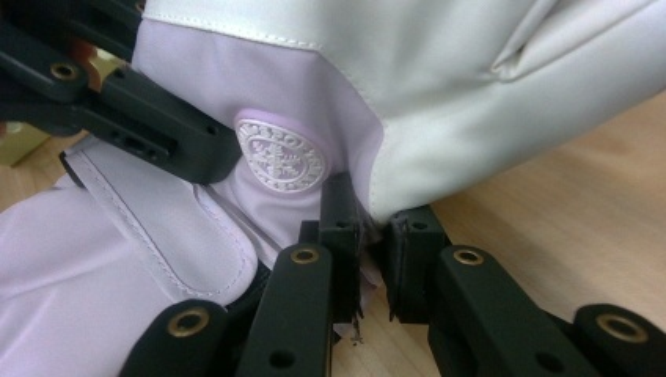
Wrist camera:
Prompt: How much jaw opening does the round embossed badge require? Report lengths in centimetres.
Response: 2.1 cm

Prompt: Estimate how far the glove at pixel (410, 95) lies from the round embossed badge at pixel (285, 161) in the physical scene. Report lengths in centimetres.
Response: 3.3 cm

